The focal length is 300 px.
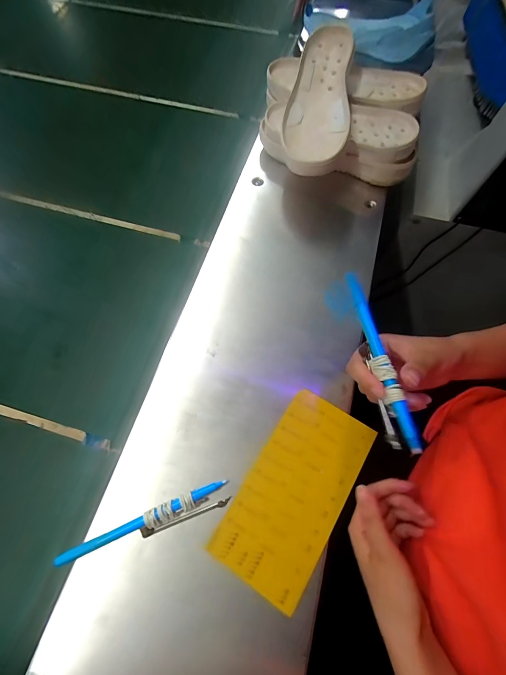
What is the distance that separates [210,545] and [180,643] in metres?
0.42

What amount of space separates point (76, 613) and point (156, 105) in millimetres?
901

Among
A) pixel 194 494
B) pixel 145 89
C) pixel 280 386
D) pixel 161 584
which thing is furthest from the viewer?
pixel 145 89

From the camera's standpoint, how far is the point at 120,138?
56.2 cm

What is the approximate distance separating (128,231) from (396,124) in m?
0.43

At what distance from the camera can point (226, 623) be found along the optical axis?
57.5 cm

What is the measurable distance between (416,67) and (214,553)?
0.81 meters

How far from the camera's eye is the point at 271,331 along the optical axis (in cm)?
38.5

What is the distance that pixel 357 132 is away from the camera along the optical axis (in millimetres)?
449

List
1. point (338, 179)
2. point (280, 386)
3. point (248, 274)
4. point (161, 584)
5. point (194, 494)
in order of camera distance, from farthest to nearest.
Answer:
point (161, 584)
point (338, 179)
point (248, 274)
point (280, 386)
point (194, 494)

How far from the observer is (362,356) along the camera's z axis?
0.909 feet

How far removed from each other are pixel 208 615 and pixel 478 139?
958mm

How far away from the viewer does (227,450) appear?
0.33 metres

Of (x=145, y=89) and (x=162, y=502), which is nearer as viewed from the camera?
(x=162, y=502)

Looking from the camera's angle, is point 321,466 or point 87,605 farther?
point 87,605

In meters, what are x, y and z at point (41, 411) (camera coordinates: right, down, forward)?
(-0.272, 0.096, 0.387)

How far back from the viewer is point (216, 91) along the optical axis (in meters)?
0.88

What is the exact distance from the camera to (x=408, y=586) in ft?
0.81

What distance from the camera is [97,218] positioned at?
488mm

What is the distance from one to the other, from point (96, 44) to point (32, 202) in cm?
73.9

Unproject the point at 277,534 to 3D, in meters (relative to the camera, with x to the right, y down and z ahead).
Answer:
(0.024, 0.196, 0.301)

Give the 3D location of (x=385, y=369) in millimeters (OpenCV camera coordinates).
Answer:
(110, 26, 252)
